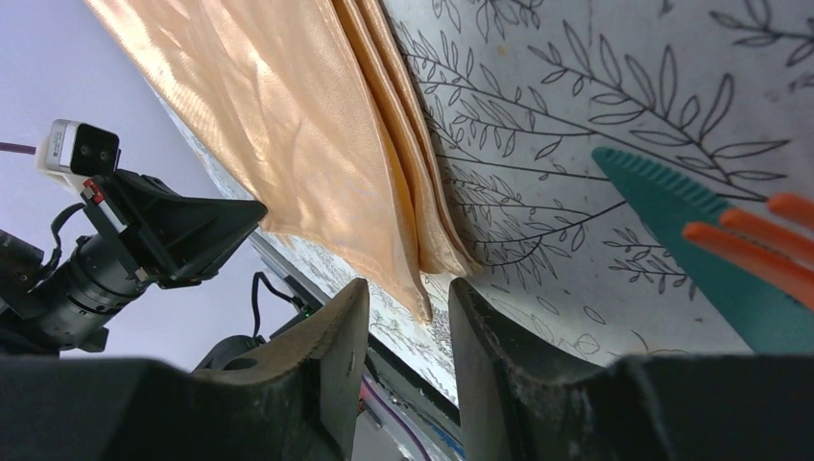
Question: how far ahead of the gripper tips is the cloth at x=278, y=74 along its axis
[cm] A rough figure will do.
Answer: Roughly 7cm.

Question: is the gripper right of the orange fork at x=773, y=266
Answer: No

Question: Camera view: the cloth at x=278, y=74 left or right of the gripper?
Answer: Left, no doubt.

